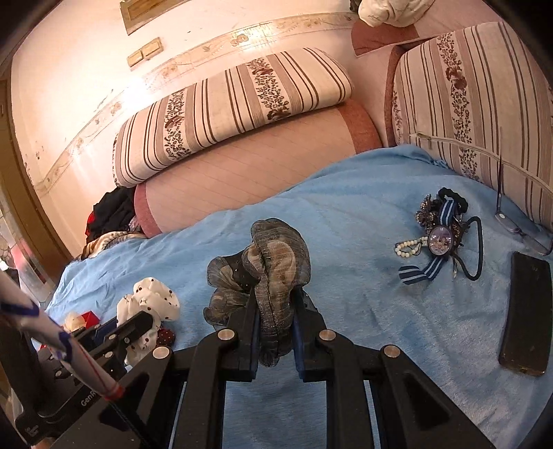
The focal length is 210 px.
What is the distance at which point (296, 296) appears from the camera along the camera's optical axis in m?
0.104

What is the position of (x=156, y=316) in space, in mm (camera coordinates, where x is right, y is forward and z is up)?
(-106, 161, -70)

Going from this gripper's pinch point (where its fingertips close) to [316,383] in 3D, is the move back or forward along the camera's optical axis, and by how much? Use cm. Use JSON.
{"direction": "forward", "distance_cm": 2.5}

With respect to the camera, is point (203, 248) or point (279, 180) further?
point (279, 180)

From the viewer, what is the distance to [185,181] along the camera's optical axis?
1.802ft

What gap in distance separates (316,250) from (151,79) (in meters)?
0.911

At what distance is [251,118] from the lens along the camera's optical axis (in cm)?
44.9

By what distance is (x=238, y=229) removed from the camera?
1.407 feet

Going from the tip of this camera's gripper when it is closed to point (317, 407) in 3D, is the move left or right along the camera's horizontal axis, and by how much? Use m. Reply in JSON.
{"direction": "right", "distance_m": 0.036}

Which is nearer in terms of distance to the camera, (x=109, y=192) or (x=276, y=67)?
(x=276, y=67)

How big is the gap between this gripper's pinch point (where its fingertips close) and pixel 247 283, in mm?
21

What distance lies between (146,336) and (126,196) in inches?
29.81

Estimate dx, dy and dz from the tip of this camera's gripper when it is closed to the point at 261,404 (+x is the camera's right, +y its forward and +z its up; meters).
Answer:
(-0.012, 0.021, -0.115)

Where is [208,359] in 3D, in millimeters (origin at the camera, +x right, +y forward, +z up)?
(-22, 62, -42)

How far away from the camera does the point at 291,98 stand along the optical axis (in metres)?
0.428

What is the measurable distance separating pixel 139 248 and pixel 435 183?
749 mm

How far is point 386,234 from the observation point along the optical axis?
271mm

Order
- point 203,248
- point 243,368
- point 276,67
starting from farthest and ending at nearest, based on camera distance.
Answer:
1. point 276,67
2. point 203,248
3. point 243,368

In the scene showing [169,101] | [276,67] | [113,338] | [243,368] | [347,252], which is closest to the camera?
[243,368]

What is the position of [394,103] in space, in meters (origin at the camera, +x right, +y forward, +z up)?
(0.335, 0.425, 0.373)

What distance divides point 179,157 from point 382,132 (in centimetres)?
58.0

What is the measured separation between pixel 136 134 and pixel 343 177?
62.0 centimetres

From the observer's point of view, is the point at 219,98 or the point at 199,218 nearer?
the point at 219,98

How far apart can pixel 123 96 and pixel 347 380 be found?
1078 millimetres

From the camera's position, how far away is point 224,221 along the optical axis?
18.81 inches

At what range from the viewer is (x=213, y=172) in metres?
0.540

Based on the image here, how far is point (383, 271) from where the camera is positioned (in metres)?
0.223
